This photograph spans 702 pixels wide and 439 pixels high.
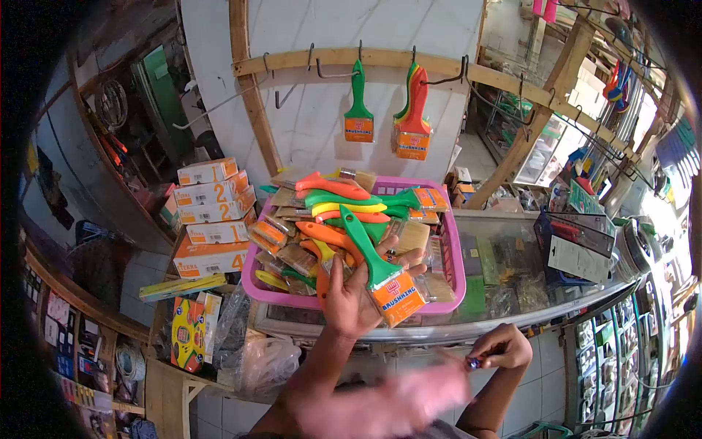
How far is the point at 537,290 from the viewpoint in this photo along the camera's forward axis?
63.9 cm

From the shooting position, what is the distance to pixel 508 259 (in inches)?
27.61

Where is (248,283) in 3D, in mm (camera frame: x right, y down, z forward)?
(-210, 108, 364)

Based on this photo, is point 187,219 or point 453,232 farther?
point 187,219

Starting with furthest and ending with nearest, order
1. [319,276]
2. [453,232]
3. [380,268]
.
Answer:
[453,232]
[319,276]
[380,268]

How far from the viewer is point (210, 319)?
0.47m

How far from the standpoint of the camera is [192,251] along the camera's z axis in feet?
1.68

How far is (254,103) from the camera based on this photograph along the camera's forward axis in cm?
44.4

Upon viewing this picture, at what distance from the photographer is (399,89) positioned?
44.0 centimetres

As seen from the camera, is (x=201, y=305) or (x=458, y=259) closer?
(x=458, y=259)

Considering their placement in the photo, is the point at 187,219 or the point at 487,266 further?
the point at 487,266

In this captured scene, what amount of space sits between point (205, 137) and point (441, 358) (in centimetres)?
85.8

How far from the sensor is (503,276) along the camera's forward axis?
683 mm

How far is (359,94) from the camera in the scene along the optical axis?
38.2 cm

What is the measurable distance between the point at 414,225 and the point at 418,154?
0.14m

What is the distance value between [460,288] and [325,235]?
0.850ft

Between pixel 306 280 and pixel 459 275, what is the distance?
275mm

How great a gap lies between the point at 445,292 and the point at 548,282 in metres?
0.46

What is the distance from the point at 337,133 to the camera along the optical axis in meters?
0.55

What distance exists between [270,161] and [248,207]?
0.492 feet

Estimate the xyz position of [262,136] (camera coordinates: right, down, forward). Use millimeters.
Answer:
(-264, -232, 517)

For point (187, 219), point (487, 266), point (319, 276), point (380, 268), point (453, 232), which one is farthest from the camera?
point (487, 266)

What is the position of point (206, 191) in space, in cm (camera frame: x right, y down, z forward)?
(-43.8, -9.1, 51.1)
